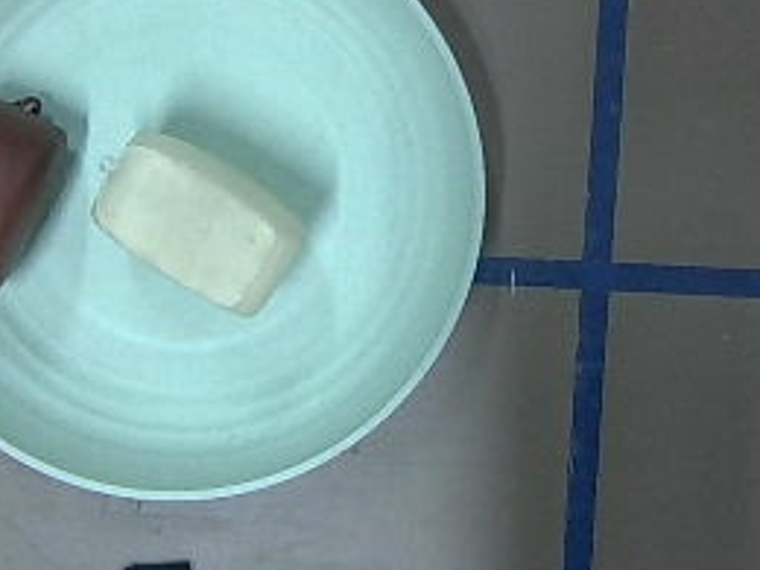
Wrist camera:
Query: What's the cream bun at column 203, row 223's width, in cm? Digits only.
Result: 3.8
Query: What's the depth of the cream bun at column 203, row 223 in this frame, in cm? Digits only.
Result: 41.7
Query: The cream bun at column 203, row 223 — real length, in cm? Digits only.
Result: 6.2
